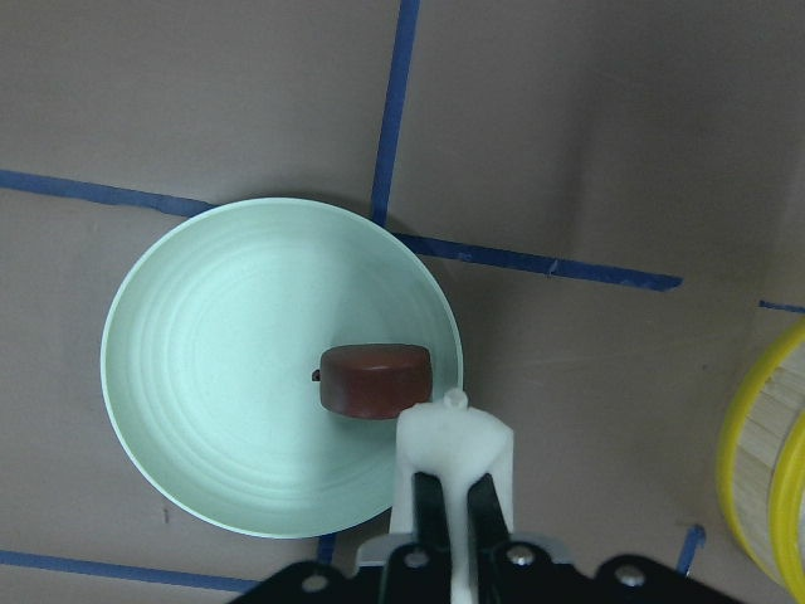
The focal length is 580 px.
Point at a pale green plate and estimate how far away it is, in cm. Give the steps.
Pixel: (224, 317)
Opposite edges: (187, 510), (361, 217)
Size in the image = sqrt((361 - 187)^2 + (510 - 217)^2) = 341 px
True size: about 19.6 cm
Distance from the camera = focal length * true size / size in the image = 580 * 19.6 / 341 = 33.3 cm
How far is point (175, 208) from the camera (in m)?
0.33
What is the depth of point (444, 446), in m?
0.16
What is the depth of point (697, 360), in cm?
36.1
